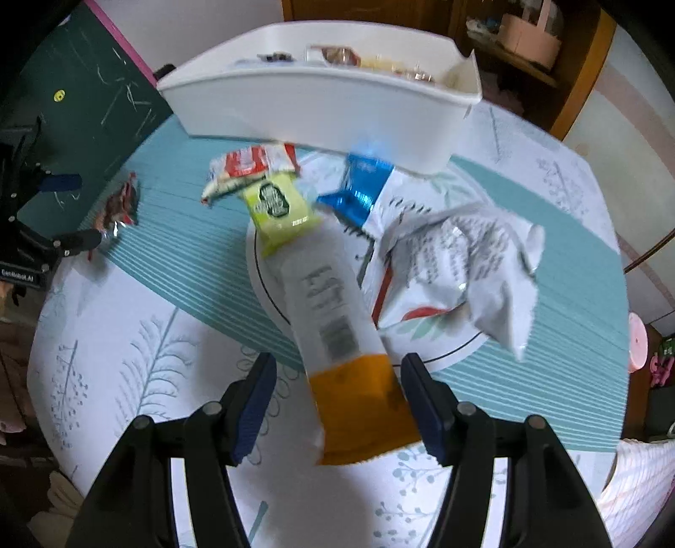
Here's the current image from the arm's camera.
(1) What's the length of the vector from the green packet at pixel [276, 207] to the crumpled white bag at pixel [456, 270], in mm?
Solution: 122 mm
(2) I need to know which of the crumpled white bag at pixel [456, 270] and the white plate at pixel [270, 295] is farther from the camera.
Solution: the white plate
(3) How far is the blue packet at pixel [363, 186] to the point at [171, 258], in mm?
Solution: 156 mm
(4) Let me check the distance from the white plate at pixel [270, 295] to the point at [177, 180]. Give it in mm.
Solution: 171 mm
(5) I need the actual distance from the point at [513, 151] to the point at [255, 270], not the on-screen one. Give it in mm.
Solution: 308 mm
